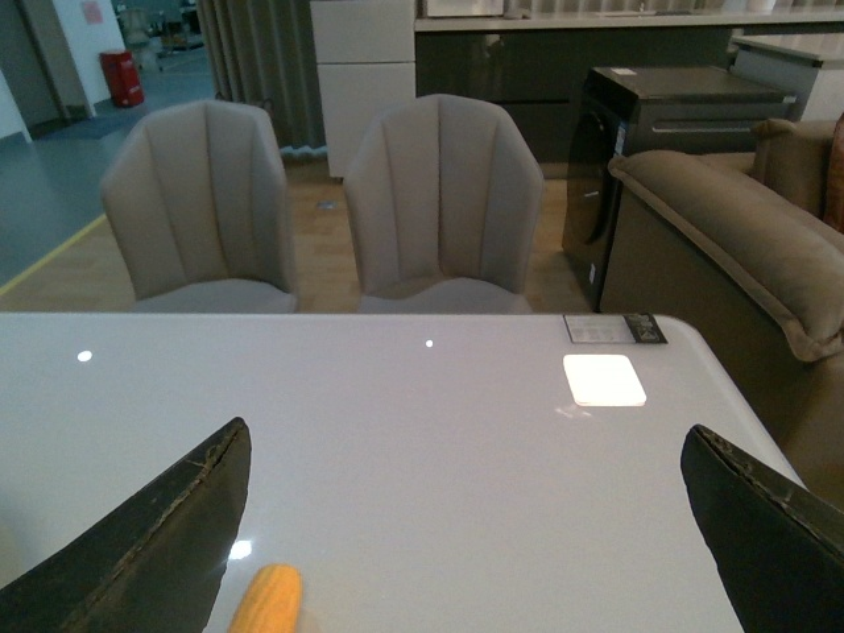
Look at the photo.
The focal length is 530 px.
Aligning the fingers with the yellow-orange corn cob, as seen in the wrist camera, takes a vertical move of 30 cm down.
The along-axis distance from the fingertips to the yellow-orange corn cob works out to 15 cm.
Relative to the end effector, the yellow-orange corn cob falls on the left.
